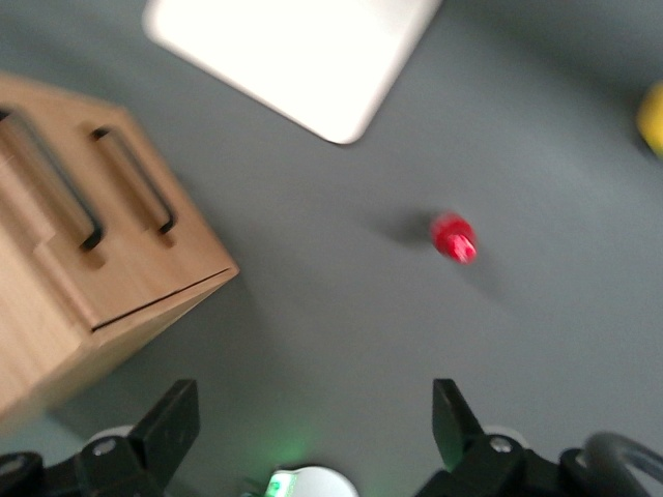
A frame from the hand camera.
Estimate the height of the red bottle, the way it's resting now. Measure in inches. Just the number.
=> 5.3
